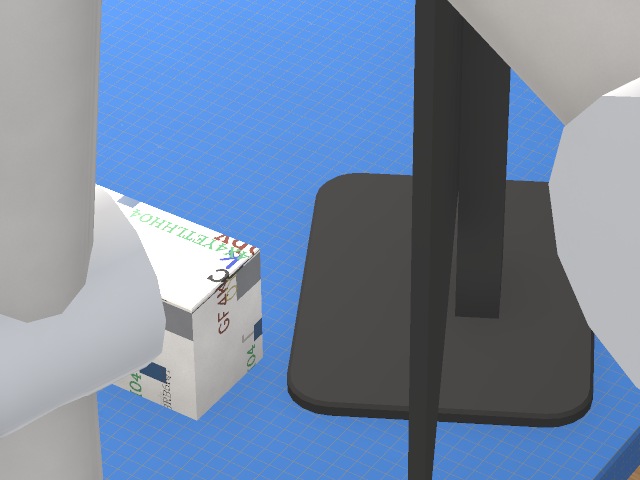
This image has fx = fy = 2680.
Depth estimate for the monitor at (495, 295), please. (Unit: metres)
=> About 1.52 m.
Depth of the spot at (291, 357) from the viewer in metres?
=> About 1.50 m.
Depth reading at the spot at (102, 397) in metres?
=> About 1.49 m.
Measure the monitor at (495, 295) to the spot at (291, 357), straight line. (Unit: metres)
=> About 0.12 m.
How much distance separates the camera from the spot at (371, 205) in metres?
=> About 1.62 m.
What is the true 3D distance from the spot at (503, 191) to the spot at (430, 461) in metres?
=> About 0.23 m.
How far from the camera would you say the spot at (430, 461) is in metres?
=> About 1.29 m.
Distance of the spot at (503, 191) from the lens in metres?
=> About 1.47 m.
